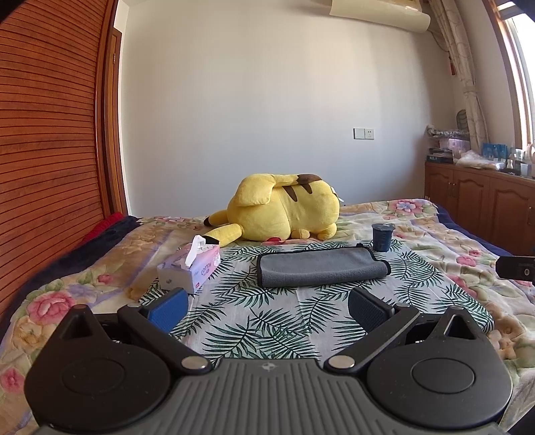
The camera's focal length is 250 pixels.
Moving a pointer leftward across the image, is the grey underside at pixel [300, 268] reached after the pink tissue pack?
no
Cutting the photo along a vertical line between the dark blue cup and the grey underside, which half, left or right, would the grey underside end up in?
left
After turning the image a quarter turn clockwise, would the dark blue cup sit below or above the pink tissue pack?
below
